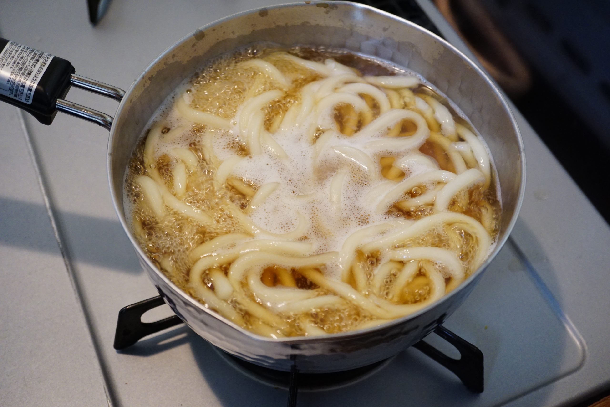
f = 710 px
**Question:** Before I do anything, I need to know how wide the metal handle rod at pixel [84, 113] is.
**Answer:** about 0.6 centimeters

**Question:** What's the depth to the metal handle rod at pixel [84, 113]?
**Answer:** about 36.1 centimeters

